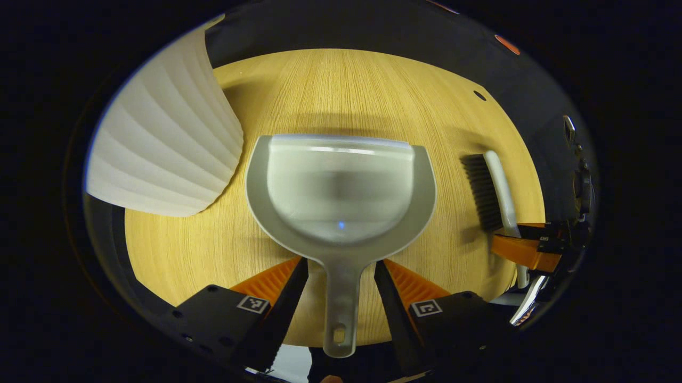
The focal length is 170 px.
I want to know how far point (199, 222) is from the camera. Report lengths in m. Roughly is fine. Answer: 0.15m from the camera.
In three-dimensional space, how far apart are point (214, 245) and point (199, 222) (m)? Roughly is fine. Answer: Looks like 0.04m.
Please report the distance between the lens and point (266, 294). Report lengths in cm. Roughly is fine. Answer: It's roughly 8cm from the lens.
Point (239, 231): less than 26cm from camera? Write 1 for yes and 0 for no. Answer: 1
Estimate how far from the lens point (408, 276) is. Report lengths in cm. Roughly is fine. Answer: Around 10cm.
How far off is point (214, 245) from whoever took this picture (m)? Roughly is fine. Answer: Looks like 0.15m.
